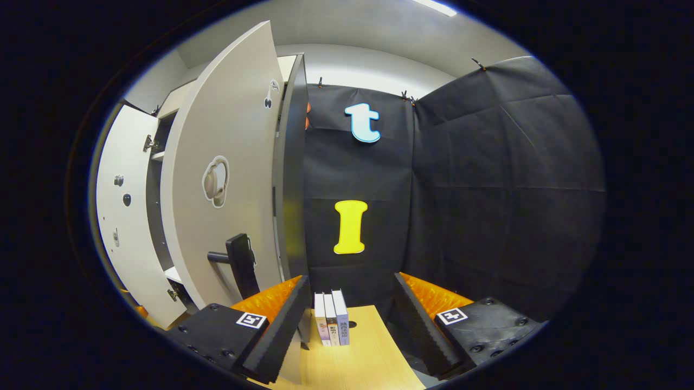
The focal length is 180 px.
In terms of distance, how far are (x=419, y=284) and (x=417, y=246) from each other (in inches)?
32.58

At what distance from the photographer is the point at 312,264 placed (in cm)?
79.1

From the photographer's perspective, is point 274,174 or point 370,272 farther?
point 370,272

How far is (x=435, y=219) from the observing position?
0.745 m

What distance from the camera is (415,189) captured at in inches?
34.88

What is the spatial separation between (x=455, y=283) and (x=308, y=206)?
785 mm

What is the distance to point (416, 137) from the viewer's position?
0.907m

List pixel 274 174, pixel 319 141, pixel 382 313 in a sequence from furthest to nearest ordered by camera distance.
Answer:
pixel 382 313 > pixel 319 141 > pixel 274 174

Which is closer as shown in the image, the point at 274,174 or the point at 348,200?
the point at 274,174

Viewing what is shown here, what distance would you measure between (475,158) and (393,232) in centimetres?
59.1

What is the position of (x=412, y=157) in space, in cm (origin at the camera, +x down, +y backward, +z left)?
(-27.7, -92.5, -37.2)

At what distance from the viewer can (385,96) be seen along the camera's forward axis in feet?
3.029

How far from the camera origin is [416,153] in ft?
2.926

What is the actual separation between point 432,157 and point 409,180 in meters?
0.200

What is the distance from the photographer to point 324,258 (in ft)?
2.639

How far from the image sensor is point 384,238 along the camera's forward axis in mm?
882

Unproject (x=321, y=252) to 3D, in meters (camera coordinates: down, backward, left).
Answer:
(0.292, -0.801, 0.131)

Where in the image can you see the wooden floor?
(352, 363)
